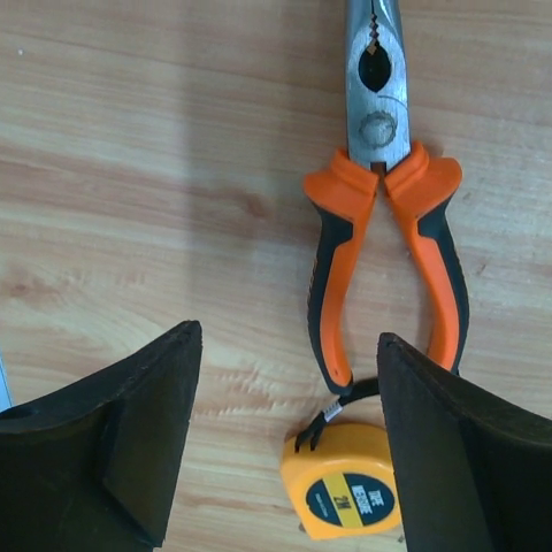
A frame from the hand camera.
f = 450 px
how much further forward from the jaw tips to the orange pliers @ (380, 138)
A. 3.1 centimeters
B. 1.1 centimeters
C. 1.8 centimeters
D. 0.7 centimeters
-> A. 3.1 centimeters
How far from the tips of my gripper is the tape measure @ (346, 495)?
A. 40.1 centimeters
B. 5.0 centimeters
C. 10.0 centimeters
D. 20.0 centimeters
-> C. 10.0 centimeters
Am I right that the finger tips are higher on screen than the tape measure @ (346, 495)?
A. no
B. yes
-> B. yes
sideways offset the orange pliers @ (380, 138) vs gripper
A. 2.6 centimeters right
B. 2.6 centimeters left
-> A. 2.6 centimeters right
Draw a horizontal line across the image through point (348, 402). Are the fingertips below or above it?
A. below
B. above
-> B. above
